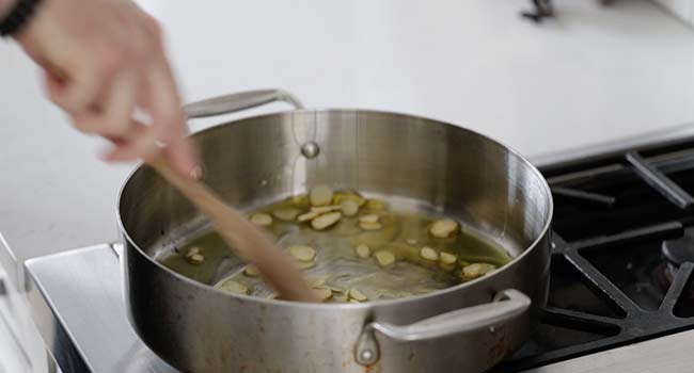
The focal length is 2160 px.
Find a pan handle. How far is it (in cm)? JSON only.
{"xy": [444, 323], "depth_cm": 131.2}
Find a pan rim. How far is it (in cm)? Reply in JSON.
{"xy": [375, 303], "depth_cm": 133.1}
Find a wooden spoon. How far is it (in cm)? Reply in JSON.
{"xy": [241, 237], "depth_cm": 142.4}
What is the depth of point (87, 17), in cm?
124.4
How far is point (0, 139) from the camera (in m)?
1.889
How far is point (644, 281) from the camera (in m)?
1.638
